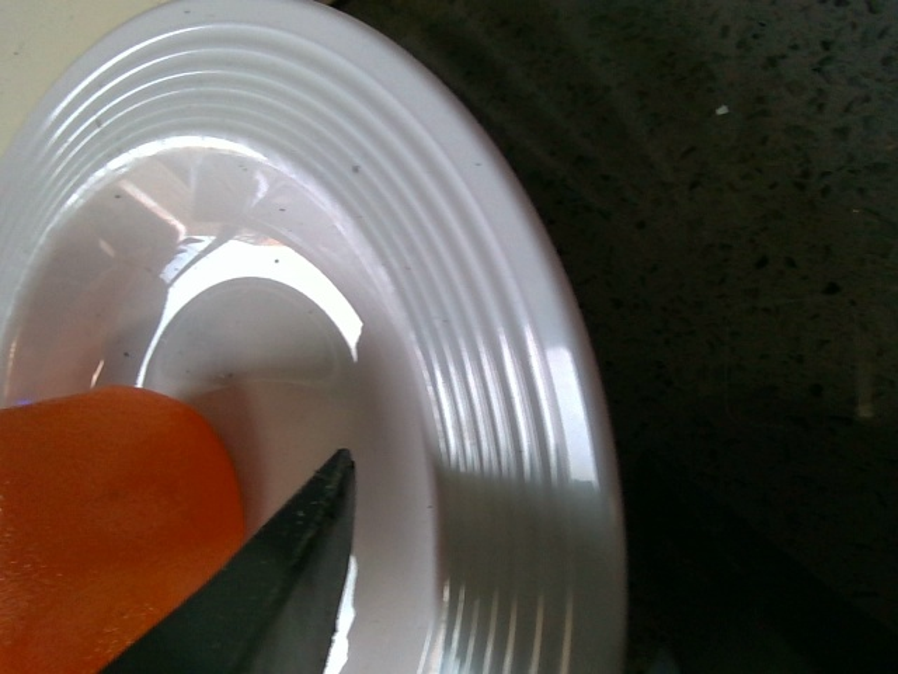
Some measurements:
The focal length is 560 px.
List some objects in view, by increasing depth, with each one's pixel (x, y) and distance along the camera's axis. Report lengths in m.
1. orange object: [118, 504]; 0.113 m
2. white ridged plate: [267, 216]; 0.127 m

